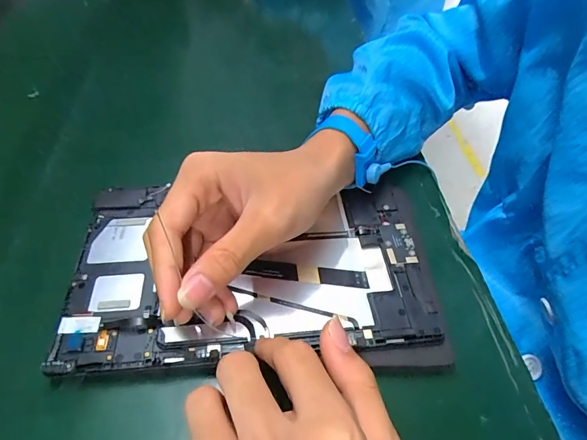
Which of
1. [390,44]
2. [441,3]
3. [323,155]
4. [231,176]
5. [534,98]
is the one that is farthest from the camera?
[441,3]

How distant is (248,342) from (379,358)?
82 millimetres

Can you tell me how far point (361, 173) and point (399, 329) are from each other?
0.120 metres

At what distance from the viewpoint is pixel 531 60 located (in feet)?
0.956

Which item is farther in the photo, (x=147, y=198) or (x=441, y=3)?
(x=441, y=3)

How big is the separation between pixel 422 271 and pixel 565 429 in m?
0.177

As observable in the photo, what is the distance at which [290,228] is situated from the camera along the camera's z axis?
230mm

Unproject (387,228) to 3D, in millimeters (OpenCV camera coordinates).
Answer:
(73, 6, 297)

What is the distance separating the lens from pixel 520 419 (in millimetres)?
225

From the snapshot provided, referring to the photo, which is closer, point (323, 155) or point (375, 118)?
point (323, 155)

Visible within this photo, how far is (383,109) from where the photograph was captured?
12.10 inches

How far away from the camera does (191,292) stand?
0.211 m

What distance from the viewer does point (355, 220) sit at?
30.0cm

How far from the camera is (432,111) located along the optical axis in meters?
0.361

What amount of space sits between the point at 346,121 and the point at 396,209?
0.081 m

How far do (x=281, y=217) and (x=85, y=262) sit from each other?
0.490 feet

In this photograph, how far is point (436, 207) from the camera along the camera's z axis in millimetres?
336

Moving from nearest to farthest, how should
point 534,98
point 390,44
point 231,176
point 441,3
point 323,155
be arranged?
1. point 231,176
2. point 323,155
3. point 534,98
4. point 390,44
5. point 441,3

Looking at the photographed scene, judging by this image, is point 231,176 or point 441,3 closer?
point 231,176

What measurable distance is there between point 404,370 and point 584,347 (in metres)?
0.111

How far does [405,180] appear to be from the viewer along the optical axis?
13.62 inches

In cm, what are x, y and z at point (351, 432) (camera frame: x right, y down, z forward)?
(2.2, 7.9, 14.3)

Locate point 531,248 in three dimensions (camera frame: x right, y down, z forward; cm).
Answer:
(21.1, 2.5, 34.0)
